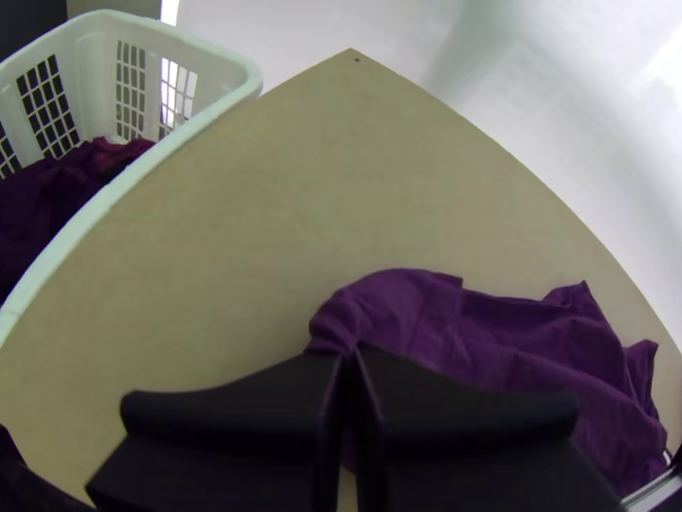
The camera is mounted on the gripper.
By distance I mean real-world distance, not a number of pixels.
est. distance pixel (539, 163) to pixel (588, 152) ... 3.5 inches
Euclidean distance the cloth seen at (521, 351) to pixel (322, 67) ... 13.7 inches
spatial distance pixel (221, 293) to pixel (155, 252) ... 2.0 inches
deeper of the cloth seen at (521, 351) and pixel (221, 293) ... the cloth seen at (521, 351)
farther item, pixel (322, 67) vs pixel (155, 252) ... pixel (322, 67)
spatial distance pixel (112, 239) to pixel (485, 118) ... 19.5 inches
